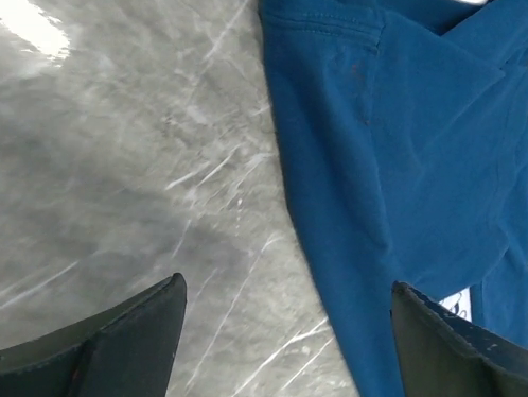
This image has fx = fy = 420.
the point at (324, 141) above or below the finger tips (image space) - Above.
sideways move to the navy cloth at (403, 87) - Right: 5.9 cm.
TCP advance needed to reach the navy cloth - 12.8 cm.
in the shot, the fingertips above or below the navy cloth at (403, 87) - Below.
